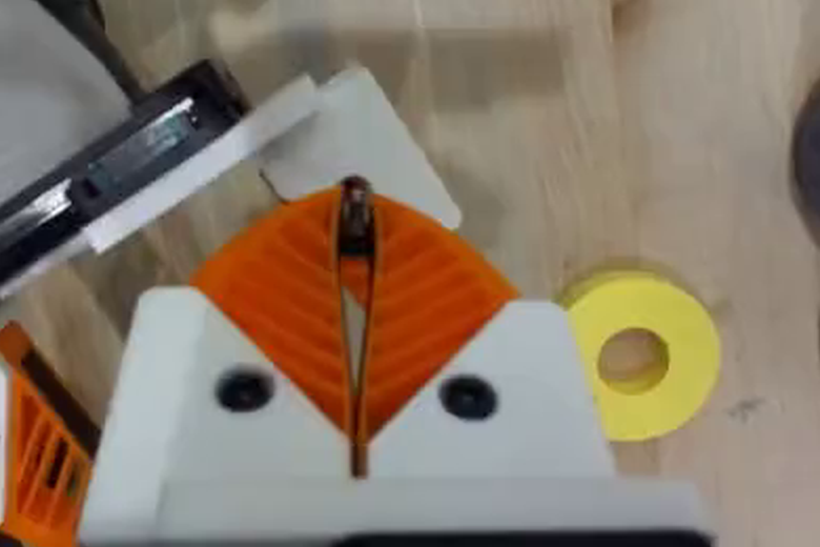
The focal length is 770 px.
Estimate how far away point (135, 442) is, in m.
0.122
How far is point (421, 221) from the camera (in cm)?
18.0
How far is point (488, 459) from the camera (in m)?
0.117
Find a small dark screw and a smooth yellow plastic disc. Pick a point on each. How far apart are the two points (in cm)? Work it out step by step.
Small dark screw: pixel (465, 392), depth ~ 13.6 cm
Smooth yellow plastic disc: pixel (625, 299), depth ~ 38.9 cm
Gap across the image ~ 12.6 cm
Depth gap = 38.9 - 13.6 = 25.3 cm
Total distance = sqrt(gap across the image**2 + depth gap**2) = sqrt(12.6**2 + 25.3**2) = 28.3 cm
